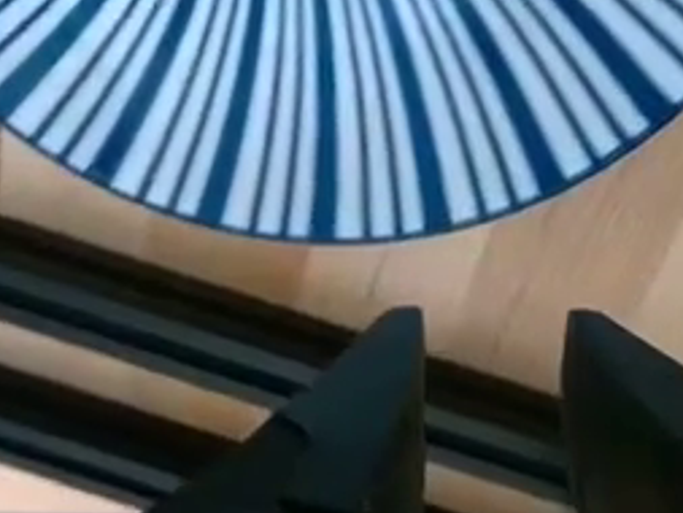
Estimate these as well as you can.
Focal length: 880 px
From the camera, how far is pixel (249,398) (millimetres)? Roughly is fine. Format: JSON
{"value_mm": 246}

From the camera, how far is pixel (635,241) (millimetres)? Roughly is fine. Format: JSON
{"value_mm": 215}

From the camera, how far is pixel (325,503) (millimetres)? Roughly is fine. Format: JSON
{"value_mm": 62}

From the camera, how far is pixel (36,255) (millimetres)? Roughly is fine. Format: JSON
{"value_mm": 250}

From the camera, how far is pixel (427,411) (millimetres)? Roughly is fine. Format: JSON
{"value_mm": 238}

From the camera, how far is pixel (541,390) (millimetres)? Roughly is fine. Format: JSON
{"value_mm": 245}

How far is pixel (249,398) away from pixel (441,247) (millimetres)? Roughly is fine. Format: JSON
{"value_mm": 68}

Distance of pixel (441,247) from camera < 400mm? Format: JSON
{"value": true}

